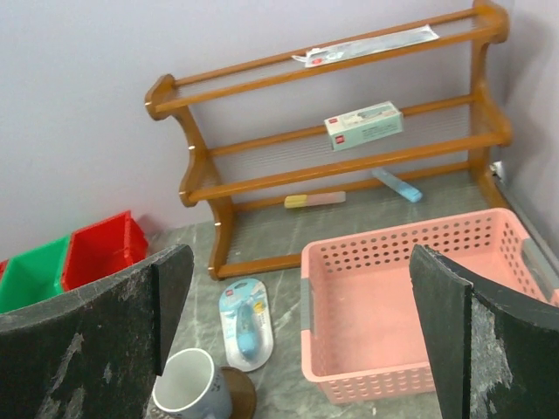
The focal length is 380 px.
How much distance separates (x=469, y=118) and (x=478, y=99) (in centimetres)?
5.9

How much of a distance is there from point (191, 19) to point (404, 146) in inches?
15.36

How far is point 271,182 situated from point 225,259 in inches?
7.61

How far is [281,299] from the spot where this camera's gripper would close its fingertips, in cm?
46.4

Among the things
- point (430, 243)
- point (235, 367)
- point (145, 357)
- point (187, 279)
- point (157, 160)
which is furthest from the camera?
point (157, 160)

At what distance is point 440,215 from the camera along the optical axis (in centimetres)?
62.2

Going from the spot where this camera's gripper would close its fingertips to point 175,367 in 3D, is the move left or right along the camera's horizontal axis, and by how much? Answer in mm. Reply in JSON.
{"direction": "left", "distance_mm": 123}

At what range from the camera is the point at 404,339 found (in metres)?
0.482

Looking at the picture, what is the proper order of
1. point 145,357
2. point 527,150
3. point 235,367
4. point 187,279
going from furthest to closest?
point 527,150
point 235,367
point 187,279
point 145,357

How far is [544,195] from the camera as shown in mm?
553

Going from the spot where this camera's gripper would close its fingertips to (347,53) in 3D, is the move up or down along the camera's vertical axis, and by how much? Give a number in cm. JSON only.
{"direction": "up", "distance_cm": 22.5}

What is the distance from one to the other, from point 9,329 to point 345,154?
599 millimetres

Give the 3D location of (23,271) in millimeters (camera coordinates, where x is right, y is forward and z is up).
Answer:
(-488, 767, -119)

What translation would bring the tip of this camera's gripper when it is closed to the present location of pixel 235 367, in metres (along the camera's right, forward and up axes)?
(-0.064, 0.349, -0.187)

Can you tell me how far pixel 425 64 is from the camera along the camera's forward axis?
0.594 metres

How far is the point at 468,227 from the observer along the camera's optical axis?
517 millimetres

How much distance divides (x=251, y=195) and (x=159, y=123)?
21.4cm

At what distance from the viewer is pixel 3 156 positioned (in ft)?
2.447

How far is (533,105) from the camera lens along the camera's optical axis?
20.90 inches

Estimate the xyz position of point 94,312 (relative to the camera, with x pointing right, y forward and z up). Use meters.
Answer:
(-0.041, 0.089, -0.023)

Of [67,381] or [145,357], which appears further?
[145,357]

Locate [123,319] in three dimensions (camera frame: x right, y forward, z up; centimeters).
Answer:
(-4.0, 10.1, -2.8)

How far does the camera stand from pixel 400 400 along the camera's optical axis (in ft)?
1.410

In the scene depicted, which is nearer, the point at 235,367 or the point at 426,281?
the point at 426,281

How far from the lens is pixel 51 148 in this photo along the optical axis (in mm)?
729

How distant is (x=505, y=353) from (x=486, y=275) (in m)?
0.510

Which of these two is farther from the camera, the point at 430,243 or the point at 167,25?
the point at 167,25
